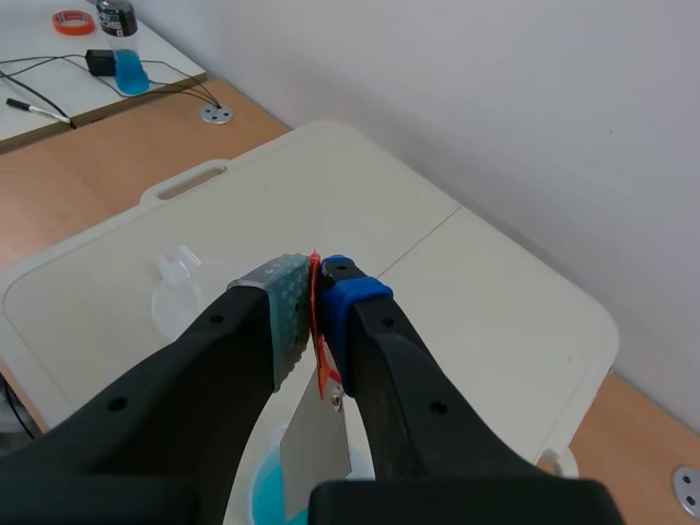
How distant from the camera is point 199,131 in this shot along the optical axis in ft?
3.102

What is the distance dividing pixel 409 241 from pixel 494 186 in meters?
0.254

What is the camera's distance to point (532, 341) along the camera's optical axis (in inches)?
20.12

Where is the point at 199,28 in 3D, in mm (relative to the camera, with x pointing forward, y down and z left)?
(1025, -560, 380)

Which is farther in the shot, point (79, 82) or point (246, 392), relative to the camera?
point (79, 82)

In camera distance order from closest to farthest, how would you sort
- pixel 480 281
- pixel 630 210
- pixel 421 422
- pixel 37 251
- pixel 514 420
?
pixel 421 422 → pixel 514 420 → pixel 480 281 → pixel 630 210 → pixel 37 251

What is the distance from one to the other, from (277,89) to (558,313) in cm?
75.8

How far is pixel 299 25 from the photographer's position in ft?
2.686

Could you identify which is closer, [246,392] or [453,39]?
[246,392]

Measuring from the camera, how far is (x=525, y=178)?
68.9 cm

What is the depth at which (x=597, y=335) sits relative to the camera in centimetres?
53.3

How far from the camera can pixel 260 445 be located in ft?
1.282

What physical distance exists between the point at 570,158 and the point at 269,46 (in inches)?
25.46

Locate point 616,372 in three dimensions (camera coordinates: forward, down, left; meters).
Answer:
(0.784, 0.208, -0.481)

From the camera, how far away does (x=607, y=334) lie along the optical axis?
1.763 ft

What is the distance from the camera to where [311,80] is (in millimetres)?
880

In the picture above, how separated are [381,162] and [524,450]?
0.432 metres

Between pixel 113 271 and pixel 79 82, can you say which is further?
pixel 79 82

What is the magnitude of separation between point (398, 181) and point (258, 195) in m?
0.207

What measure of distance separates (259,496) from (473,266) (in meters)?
0.368

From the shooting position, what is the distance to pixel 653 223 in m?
0.598

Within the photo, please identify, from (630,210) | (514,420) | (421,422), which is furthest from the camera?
(630,210)

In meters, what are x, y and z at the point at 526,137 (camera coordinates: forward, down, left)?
(0.650, -0.187, -0.259)
